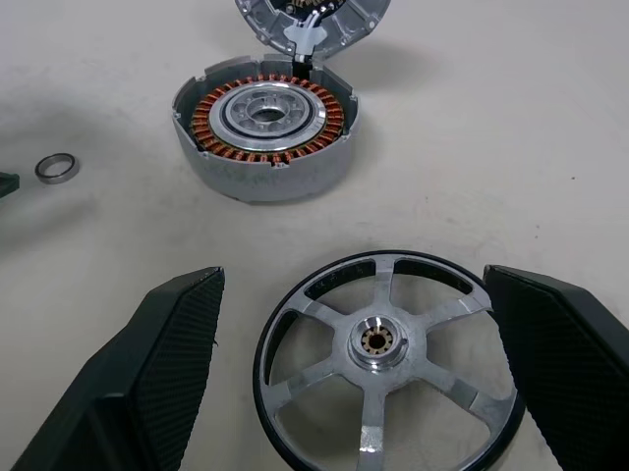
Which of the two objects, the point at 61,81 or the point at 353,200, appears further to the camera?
the point at 61,81

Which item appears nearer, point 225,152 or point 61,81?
point 225,152

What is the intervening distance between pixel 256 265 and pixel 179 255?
35mm

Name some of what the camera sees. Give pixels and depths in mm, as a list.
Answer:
- spoked rotor [378, 343]: 125 mm

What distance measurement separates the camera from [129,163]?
20.9 centimetres

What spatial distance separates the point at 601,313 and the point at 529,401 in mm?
25

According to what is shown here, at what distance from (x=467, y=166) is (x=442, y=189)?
1.00 inches

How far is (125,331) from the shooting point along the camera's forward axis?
0.07 meters

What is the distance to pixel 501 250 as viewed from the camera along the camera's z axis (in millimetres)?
179

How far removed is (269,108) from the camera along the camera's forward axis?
0.663 ft

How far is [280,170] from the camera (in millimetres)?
171

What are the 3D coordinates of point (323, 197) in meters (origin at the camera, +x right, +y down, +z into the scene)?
(0.007, -0.020, 0.197)

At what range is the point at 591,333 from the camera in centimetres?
6.5

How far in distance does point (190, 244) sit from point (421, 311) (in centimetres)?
10.6

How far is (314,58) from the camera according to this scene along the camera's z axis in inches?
8.57

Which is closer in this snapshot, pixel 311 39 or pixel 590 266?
pixel 590 266

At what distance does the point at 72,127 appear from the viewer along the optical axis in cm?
22.6

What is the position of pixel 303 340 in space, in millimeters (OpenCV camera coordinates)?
(-3, 40, 151)
